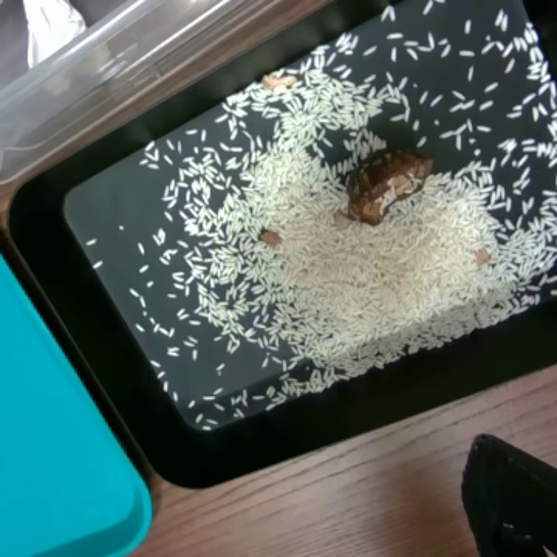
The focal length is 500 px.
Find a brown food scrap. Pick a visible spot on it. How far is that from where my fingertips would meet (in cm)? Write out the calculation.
Where the fingertips would meet: pixel (220, 460), depth ≈ 9.5 cm
Brown food scrap: pixel (396, 169), depth ≈ 22.7 cm
Ahead = object depth - fingertip depth = 22.7 - 9.5 = 13.2 cm
Right of the fingertips ≈ 8.0 cm
Down from the fingertips ≈ -8.3 cm
Total distance = sqrt(ahead^2 + right^2 + down^2) = sqrt(13.2^2 + 8.0^2 + (-8.3)^2) = 17.5 cm
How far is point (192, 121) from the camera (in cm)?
25.7
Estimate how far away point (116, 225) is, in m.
0.279
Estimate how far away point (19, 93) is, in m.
0.165
